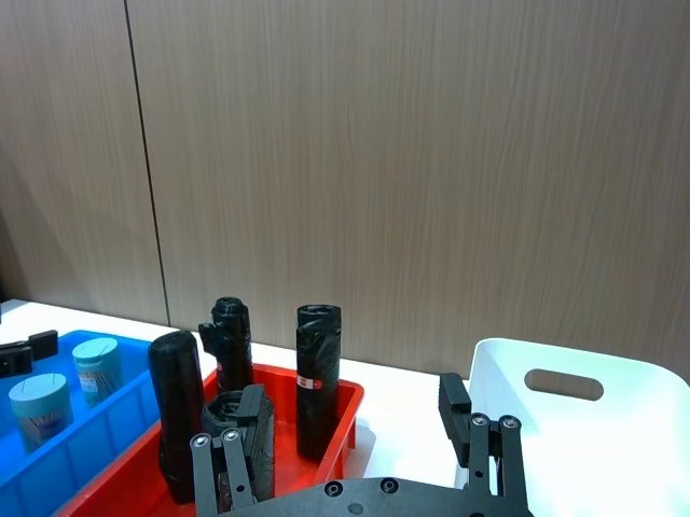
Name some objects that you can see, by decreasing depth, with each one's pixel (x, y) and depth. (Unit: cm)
1. light blue canister: [97, 360], 49.5 cm
2. white plastic bin: [625, 452], 45.0 cm
3. black plastic bag roll: [228, 338], 44.5 cm
4. light blue canister: [41, 406], 42.2 cm
5. black plastic bag roll: [318, 326], 41.7 cm
6. red plastic bin: [134, 486], 36.9 cm
7. blue plastic bin: [37, 484], 36.6 cm
8. black plastic bag roll: [174, 364], 35.7 cm

